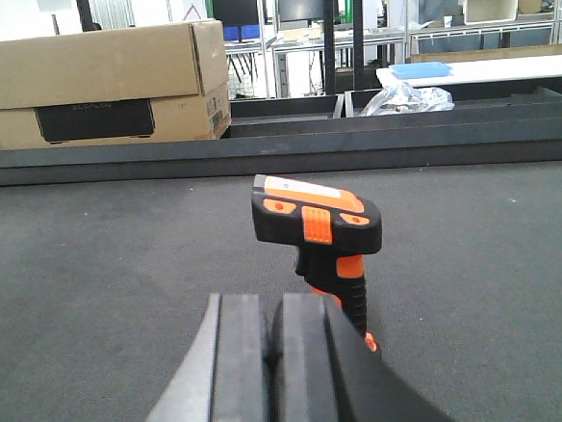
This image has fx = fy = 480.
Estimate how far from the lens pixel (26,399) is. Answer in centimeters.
44.3 centimeters
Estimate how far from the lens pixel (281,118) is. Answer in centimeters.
186.6 centimeters
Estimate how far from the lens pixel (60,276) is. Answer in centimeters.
65.3 centimeters
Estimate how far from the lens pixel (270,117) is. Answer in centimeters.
184.7 centimeters
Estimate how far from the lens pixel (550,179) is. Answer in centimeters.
80.8 centimeters
